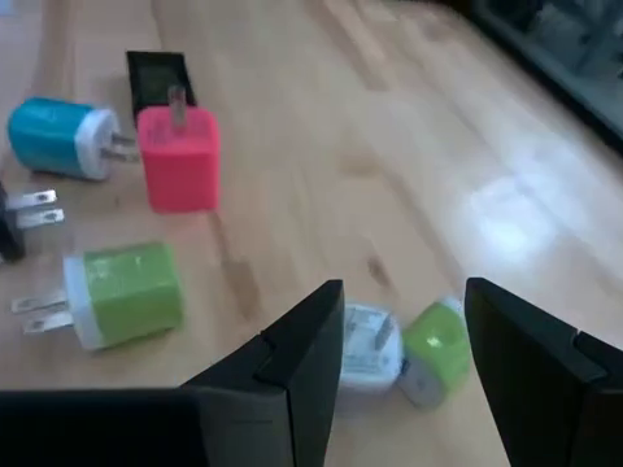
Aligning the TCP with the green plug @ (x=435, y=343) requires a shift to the right.
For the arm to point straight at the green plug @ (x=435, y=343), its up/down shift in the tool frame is 4.1 cm down.
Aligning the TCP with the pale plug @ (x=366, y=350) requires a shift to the left.
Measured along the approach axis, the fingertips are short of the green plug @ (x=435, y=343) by 4.0 cm.
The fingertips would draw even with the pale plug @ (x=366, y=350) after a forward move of 2.5 cm.
